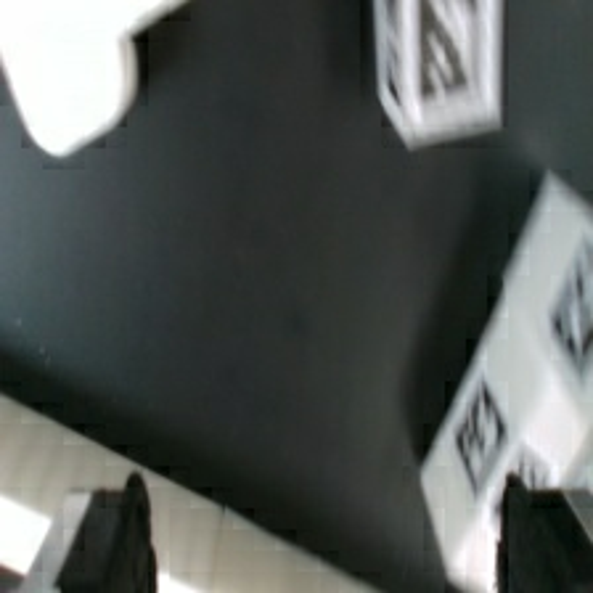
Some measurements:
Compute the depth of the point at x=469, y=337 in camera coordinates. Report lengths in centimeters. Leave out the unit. 19
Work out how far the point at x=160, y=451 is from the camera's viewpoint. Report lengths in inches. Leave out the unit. 8
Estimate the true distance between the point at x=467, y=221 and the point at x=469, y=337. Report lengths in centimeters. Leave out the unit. 3
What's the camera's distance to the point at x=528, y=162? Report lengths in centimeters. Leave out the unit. 17
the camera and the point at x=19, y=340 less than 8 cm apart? no
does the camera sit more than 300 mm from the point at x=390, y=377 no
